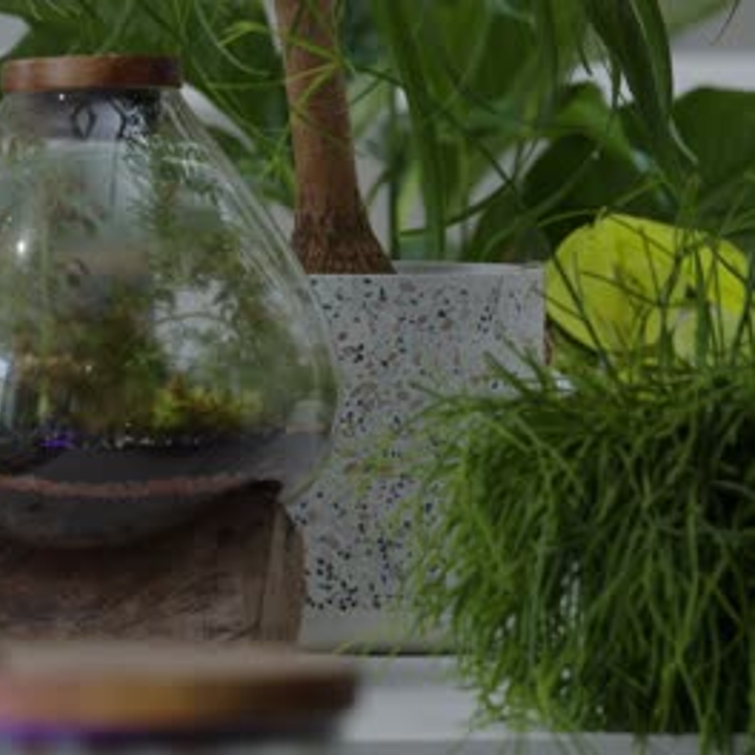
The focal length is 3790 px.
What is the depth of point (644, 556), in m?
1.576
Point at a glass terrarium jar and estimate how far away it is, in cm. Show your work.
Location: (84, 321)
Endpoints: (4, 533), (175, 64)
Size in the image = sqrt((175 - 4)^2 + (533 - 64)^2) = 499 px
Physical size: about 24.5 cm
Distance from the camera = focal length * physical size / size in the image = 3790 * 24.5 / 499 = 186.1 cm
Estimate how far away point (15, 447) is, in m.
1.830
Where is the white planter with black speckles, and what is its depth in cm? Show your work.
Location: (378, 421)
Endpoints: (318, 644), (453, 264)
Size in the image = sqrt((453 - 318)^2 + (644 - 264)^2) = 403 px
Physical size: about 21.1 cm
Distance from the camera = focal length * physical size / size in the image = 3790 * 21.1 / 403 = 198.4 cm
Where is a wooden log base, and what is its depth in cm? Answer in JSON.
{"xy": [1, 587], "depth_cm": 189.3}
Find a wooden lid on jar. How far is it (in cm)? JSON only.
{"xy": [121, 690], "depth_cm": 105.1}
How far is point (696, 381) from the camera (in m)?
1.617
